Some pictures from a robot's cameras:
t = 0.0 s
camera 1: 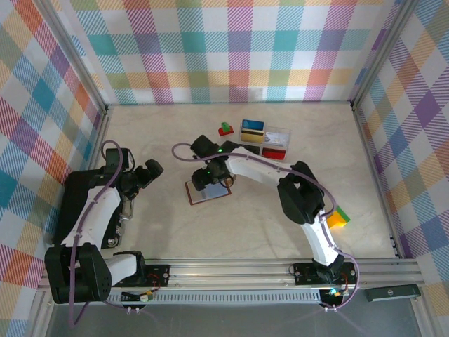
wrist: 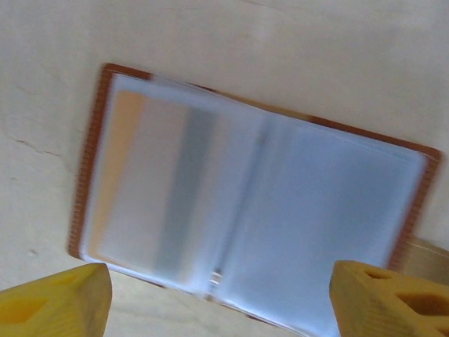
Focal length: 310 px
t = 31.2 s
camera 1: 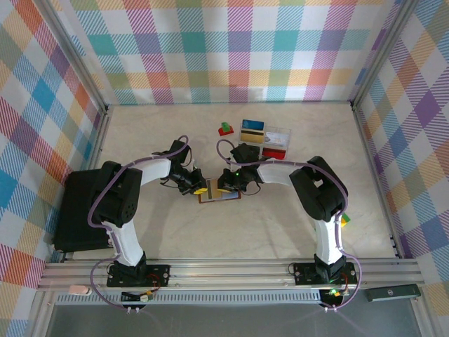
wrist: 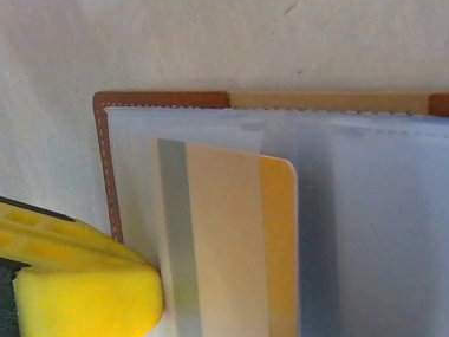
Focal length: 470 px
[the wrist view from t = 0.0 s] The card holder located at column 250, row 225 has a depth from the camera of 14.4cm.
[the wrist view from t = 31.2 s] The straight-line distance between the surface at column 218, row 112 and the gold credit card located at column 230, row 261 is 3.2cm.
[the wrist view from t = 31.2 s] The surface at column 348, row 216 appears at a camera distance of 7.9cm.
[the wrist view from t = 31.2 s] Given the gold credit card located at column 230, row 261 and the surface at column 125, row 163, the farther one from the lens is the surface at column 125, row 163.
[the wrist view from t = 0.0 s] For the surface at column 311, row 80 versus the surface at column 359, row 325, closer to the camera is the surface at column 359, row 325.
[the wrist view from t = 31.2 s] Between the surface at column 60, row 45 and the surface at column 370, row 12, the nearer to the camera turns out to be the surface at column 370, row 12.
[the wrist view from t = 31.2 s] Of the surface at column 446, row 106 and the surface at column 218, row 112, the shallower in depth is the surface at column 446, row 106.
